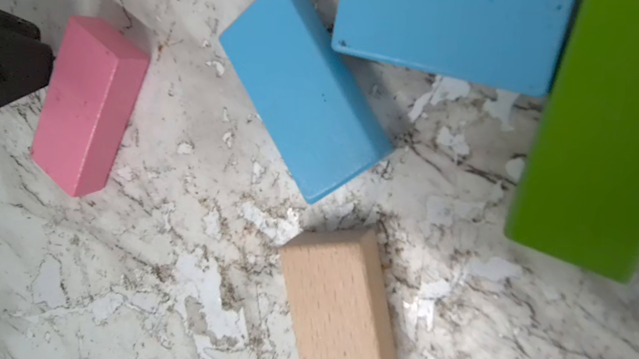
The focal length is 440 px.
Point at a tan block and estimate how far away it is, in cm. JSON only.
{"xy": [333, 270], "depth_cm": 13.6}
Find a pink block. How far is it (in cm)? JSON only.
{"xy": [100, 65], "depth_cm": 16.0}
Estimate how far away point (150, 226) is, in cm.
18.3
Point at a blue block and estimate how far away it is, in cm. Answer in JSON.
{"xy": [465, 15], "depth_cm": 11.1}
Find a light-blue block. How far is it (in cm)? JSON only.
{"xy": [319, 119], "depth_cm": 13.1}
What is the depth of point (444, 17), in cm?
11.3
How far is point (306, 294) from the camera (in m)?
0.142
